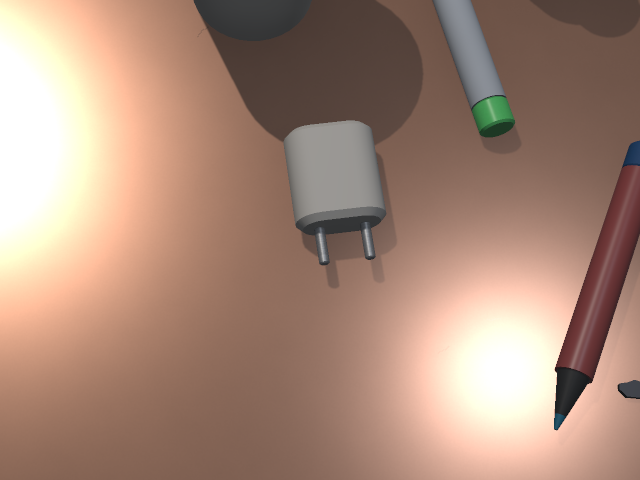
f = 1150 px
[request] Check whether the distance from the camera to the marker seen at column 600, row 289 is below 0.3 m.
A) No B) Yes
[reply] A
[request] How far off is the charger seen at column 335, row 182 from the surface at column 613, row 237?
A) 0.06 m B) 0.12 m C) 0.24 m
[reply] B
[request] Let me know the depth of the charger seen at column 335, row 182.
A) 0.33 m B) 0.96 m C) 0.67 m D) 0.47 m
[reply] D
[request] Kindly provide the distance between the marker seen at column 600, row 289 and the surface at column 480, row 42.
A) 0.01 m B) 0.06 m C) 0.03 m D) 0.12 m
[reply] D
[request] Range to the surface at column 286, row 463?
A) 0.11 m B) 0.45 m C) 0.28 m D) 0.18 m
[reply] B
